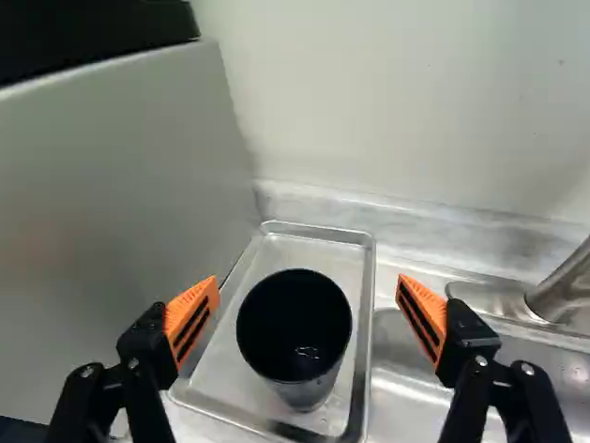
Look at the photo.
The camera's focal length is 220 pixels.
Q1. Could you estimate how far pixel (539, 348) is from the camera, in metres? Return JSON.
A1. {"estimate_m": 0.289}

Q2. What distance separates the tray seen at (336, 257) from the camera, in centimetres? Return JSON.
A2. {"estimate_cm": 42.1}

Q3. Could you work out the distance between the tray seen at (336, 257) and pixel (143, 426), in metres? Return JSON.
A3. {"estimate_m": 0.367}

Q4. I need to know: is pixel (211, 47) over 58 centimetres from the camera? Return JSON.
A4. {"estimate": false}

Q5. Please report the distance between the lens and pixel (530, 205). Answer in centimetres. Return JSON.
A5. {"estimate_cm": 32.6}

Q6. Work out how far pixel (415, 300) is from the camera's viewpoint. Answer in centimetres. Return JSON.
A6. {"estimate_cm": 13.8}

